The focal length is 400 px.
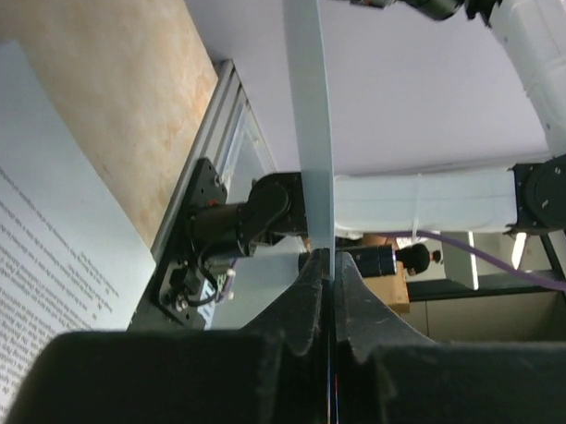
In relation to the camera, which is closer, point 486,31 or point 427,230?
point 427,230

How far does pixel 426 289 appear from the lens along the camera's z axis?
12.919ft

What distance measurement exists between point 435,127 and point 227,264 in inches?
17.32

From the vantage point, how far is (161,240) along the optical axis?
41.1 cm

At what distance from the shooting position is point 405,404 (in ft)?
0.096

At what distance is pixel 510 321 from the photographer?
378.1cm

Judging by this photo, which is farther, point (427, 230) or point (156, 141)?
point (156, 141)

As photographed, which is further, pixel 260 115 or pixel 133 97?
pixel 260 115

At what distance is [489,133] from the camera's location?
0.681 metres

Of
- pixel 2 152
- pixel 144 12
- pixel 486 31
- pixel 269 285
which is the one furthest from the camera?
pixel 269 285

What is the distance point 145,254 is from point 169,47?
0.246 metres

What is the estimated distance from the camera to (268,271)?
69.7 cm

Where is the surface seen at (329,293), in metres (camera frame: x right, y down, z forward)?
(0.012, 0.020, 0.100)

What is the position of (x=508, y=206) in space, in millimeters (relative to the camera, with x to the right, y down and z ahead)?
(206, -5, 342)

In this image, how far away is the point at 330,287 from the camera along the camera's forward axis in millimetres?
104

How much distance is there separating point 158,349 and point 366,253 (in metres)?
0.834

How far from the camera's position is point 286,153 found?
78.3cm

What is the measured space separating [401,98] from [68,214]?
1.780ft

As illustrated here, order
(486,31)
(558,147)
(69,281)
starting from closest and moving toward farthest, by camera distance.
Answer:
(69,281) → (558,147) → (486,31)

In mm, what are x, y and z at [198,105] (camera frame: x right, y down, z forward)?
(-106, -136, 526)

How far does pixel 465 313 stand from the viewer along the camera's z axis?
151.33 inches

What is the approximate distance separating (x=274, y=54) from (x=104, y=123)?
0.357m

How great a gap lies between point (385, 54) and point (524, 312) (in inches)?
161.95
